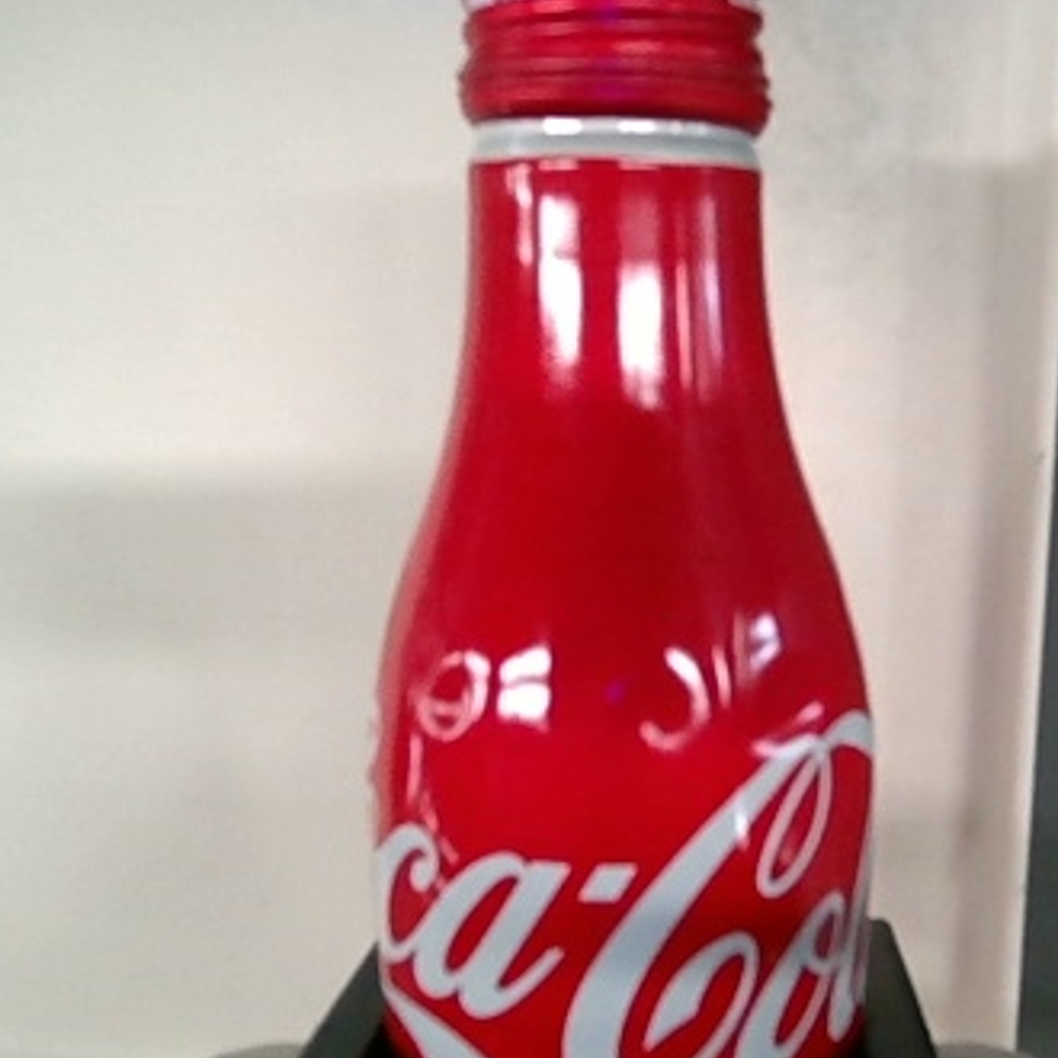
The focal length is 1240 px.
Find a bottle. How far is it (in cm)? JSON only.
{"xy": [626, 729], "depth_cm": 9.7}
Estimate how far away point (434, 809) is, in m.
0.10
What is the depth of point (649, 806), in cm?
9.7
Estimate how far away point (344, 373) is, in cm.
22.5
